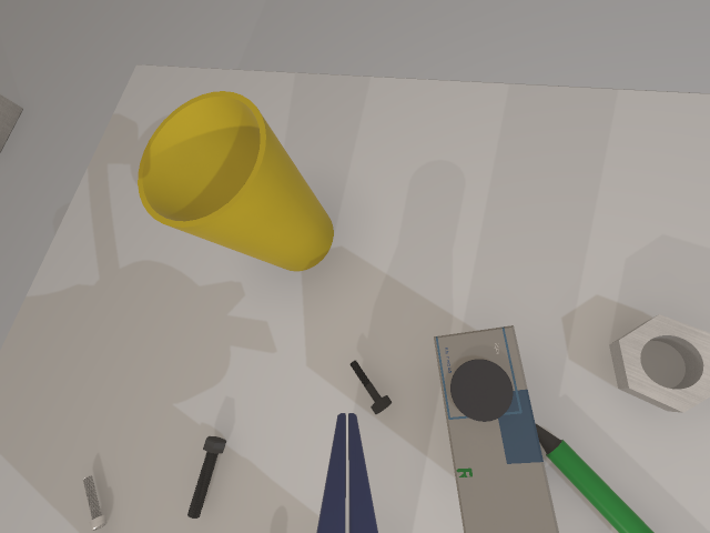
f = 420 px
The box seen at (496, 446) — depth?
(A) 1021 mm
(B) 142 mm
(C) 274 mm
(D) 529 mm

B

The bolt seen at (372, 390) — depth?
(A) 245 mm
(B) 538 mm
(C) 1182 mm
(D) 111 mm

A

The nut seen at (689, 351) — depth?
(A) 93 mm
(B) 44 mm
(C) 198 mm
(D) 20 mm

C

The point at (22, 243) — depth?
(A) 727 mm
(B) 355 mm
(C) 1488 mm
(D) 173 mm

C

